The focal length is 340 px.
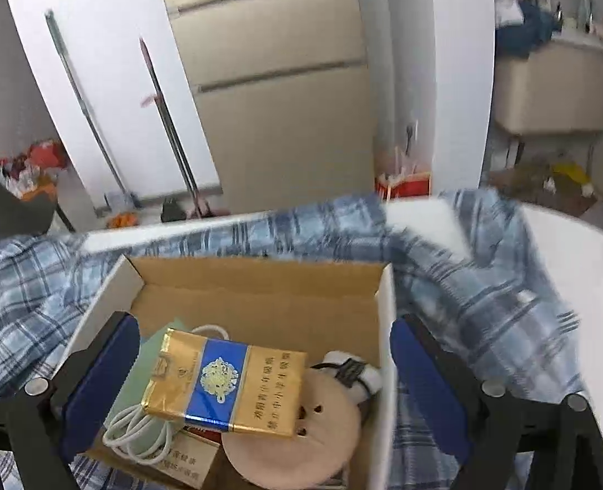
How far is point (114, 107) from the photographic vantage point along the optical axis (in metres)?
1.357

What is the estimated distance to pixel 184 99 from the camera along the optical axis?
1.381m

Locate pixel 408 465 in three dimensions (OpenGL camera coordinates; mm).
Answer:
(74, -145, -183)

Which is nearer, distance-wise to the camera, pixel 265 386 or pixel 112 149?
pixel 265 386

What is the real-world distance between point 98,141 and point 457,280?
1755 mm

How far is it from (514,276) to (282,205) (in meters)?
1.000

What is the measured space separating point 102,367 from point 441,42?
1178mm

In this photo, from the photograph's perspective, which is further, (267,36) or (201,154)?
(201,154)

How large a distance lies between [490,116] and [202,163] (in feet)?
4.483

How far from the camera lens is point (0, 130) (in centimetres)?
198.2

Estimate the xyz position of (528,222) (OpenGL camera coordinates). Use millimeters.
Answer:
(260, 20, -326)

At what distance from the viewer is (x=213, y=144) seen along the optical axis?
40.24 inches

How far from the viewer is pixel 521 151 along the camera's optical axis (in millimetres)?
1598

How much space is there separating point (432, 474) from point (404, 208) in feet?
0.910

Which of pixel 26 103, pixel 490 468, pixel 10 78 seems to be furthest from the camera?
pixel 26 103

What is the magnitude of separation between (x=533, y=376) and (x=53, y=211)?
1.534 meters

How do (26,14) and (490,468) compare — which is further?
(26,14)

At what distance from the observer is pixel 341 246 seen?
1.047ft

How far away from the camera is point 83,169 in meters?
1.562

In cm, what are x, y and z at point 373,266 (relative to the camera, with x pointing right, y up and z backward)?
(5.6, -1.7, -26.0)

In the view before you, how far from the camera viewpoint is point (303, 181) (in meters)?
1.145

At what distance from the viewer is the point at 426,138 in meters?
1.225

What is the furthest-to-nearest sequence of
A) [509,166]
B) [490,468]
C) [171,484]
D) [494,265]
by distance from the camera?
[509,166] > [494,265] > [171,484] > [490,468]
